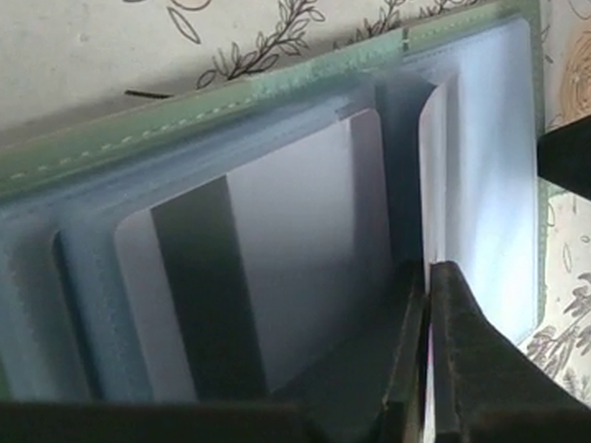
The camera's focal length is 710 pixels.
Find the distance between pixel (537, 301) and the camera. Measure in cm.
Roughly 21.2 centimeters
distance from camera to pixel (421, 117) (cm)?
Roughly 14.5 centimeters
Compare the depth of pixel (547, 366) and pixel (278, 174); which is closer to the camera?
Pixel (278, 174)
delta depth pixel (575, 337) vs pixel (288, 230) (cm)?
Roughly 12.1 centimeters
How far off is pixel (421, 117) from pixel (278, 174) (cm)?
Roughly 3.9 centimeters
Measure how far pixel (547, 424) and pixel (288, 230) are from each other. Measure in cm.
Roughly 9.2 centimeters
